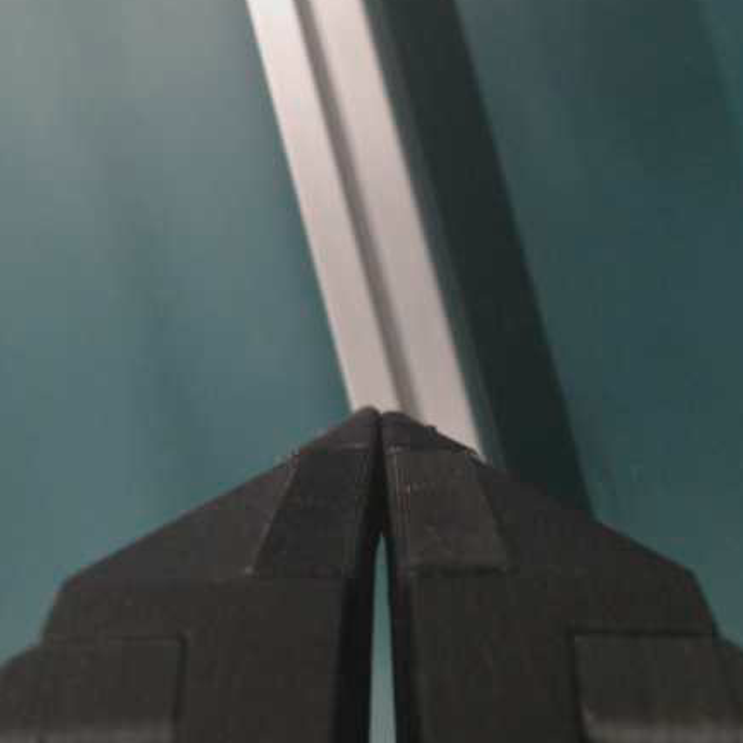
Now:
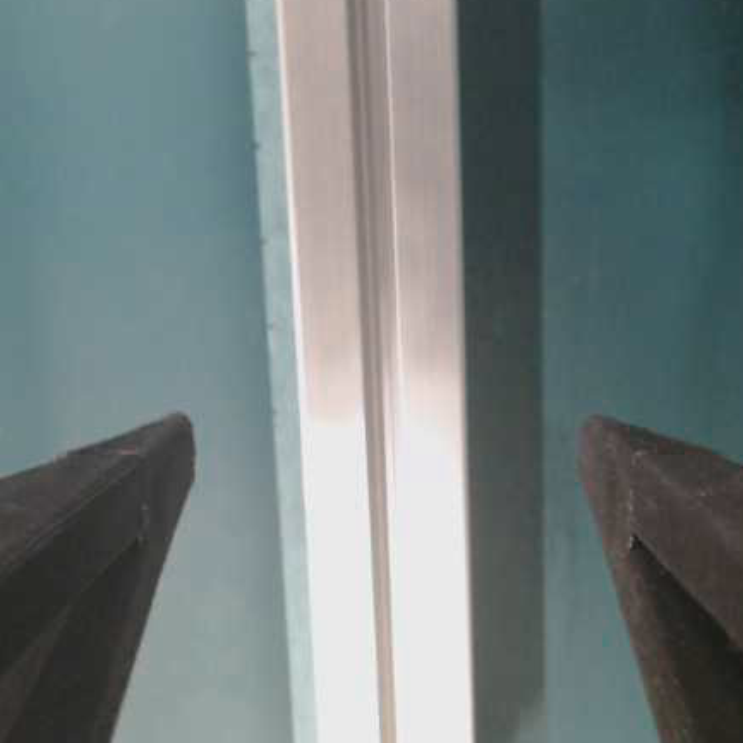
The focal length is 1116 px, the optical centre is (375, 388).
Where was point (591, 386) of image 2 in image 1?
[588, 350]
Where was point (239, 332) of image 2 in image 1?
[322, 367]
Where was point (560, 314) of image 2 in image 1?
[550, 301]
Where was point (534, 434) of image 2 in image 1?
[554, 396]
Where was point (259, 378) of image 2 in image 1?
[342, 398]
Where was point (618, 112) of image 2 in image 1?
[554, 148]
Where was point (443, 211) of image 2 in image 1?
[398, 194]
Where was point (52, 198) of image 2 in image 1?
[181, 301]
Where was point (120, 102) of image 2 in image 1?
[216, 227]
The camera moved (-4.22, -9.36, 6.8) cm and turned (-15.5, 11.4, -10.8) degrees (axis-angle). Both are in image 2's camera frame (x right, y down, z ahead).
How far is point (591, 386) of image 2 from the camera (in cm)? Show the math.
Match in image 1: (588, 350)
Lens distortion: small
Without the rotation = (588, 350) rotated by (15.5, -11.4, 10.8) degrees = (400, 63)
Shift in y = 63 - 386 = -323 px
Pixels from centre = 63 - 388 = -325 px
Depth = (focal length · move down - pixels from centre · move ahead) / shift = (1116 · (-9.36) - (-325) · 6.8) / (-323) = (-10445.76 - (-2210)) / (-323) = -8235.76 / (-323) = 25.5 cm
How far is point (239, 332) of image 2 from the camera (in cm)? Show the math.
Match in image 1: (322, 367)
Lens distortion: small
Without the rotation = (322, 367) rotated by (15.5, -11.4, 10.8) degrees = (122, 18)
Shift in y = 18 - 332 = -314 px
Pixels from centre = 18 - 388 = -370 px
Depth = (focal length · move down - pixels from centre · move ahead) / shift = (1116 · (-9.36) - (-370) · 6.8) / (-314) = (-10445.76 - (-2516)) / (-314) = -7929.76 / (-314) = 25.3 cm
